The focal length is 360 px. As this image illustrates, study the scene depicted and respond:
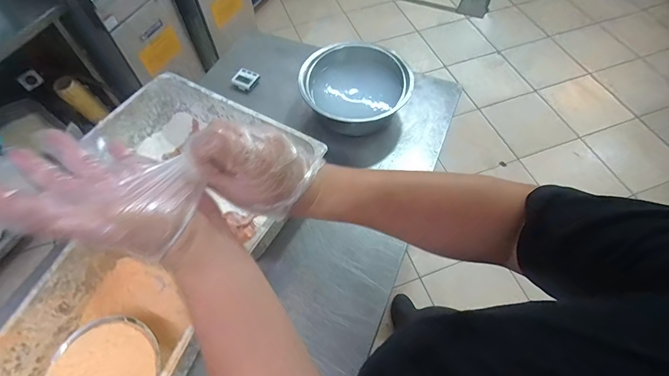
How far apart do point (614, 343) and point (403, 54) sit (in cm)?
267.2

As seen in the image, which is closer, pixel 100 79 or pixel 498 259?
pixel 498 259

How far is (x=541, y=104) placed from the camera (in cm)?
208.4

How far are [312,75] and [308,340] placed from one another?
67.0 cm

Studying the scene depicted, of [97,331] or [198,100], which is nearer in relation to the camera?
[97,331]

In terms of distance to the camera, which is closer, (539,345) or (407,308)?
(539,345)

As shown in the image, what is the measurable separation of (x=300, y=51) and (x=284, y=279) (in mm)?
820

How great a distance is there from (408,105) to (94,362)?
98.0 centimetres

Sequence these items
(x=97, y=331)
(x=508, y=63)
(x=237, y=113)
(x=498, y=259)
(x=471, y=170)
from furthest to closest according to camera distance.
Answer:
(x=508, y=63) > (x=471, y=170) > (x=237, y=113) > (x=97, y=331) > (x=498, y=259)

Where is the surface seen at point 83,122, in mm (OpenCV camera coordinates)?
(-1308, -344, 1876)

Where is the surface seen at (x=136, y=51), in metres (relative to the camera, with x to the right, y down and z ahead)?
(-0.894, -0.617, 1.622)

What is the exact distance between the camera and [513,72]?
235.9 centimetres

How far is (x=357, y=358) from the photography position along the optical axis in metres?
0.735

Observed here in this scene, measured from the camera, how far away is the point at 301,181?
0.355 metres

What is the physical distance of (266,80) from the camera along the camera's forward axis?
1162 mm

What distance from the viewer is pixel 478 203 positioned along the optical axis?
0.358 m

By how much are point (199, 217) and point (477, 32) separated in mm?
2682

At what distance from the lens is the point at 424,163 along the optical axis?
39.62 inches

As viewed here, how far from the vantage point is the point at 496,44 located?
8.075 feet

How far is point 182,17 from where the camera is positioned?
179.5 centimetres

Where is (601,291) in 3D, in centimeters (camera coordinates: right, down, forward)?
(19.4, 7.6, 26.1)

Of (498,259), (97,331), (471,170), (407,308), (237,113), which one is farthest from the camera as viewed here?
(471,170)

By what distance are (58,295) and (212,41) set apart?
1.564m
